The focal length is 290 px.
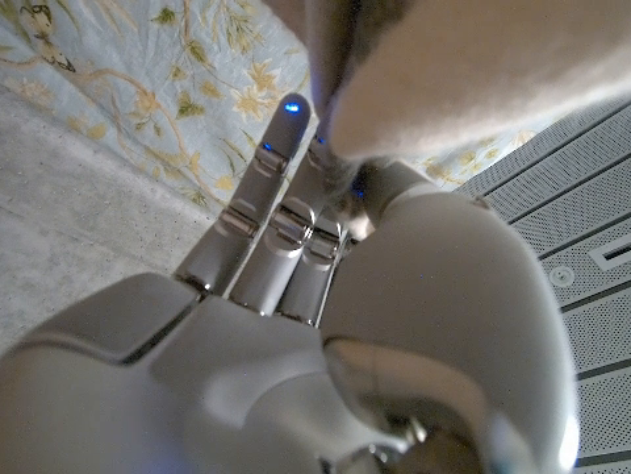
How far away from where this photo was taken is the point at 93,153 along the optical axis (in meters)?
0.584

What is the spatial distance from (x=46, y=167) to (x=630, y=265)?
1.602 meters

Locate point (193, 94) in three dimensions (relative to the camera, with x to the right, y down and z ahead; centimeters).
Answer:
(-21.4, -23.1, 52.1)

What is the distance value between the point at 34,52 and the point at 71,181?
0.188m

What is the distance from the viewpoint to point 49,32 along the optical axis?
1.464ft

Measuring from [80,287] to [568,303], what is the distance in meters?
1.405

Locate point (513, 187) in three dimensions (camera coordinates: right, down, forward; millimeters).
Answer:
(908, -207, 1347)

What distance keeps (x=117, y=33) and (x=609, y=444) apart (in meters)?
1.464

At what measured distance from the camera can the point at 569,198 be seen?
1.173 m

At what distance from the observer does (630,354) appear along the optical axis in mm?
877

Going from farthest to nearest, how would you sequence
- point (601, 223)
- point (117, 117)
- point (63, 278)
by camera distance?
point (601, 223), point (117, 117), point (63, 278)

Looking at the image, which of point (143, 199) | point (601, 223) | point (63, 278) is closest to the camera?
point (63, 278)

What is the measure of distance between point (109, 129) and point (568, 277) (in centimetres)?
144.5

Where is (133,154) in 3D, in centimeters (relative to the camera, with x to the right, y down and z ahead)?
(-36.5, -15.1, 59.2)

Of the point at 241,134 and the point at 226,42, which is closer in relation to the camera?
the point at 226,42

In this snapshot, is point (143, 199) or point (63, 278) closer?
point (63, 278)

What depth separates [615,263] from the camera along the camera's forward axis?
3.266ft

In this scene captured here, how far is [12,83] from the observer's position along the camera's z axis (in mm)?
487

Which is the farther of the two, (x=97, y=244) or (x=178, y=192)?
(x=178, y=192)

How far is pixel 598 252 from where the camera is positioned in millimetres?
1041

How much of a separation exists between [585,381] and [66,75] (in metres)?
1.495

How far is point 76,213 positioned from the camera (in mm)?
518

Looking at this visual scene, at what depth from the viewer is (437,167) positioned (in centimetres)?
65.9
